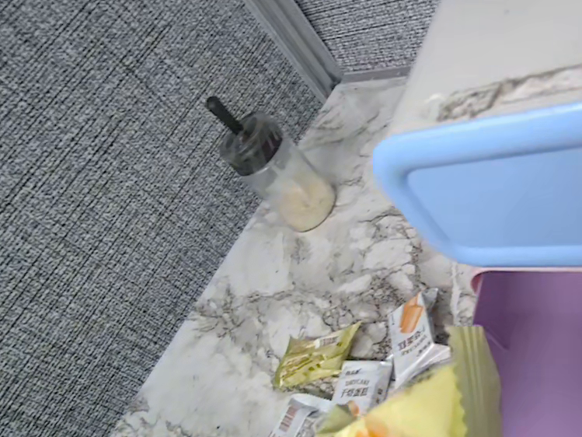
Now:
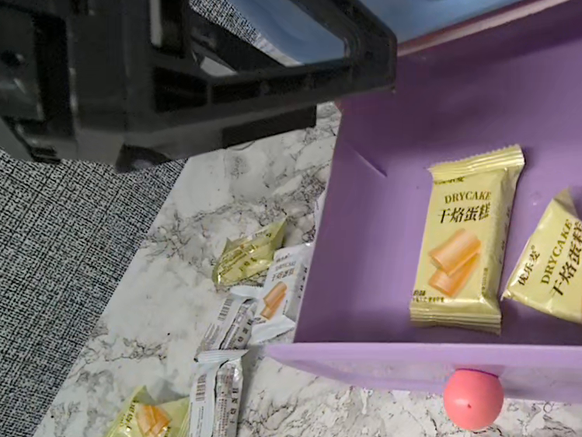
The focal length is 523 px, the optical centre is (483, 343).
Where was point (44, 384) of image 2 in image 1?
out of view
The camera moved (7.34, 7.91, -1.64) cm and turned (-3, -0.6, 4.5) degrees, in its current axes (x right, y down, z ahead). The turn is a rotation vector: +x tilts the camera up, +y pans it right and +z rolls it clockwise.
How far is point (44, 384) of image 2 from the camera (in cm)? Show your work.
Match in image 1: out of view, so can't triangulate
Depth ≈ 65.7 cm
